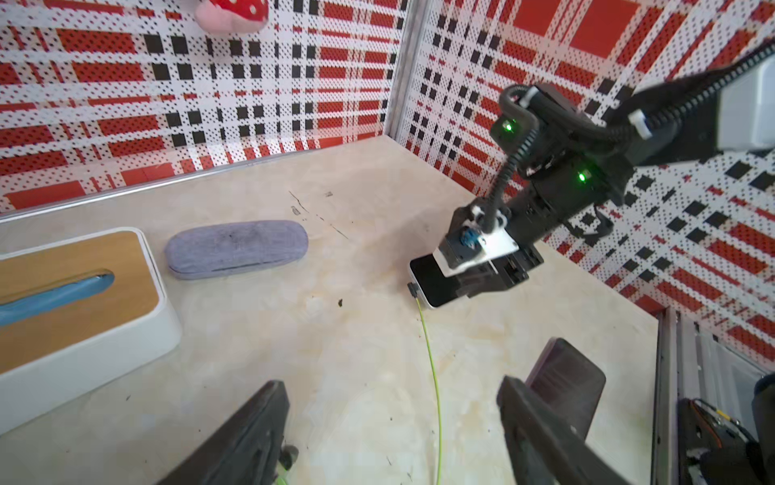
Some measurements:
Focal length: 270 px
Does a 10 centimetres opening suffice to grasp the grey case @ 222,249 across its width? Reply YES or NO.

YES

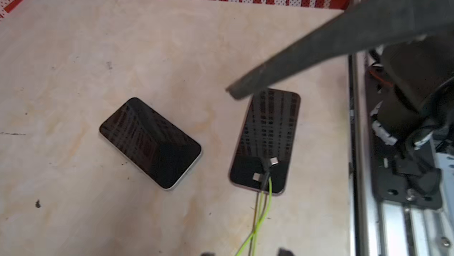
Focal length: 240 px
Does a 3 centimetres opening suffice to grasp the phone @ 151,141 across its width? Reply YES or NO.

NO

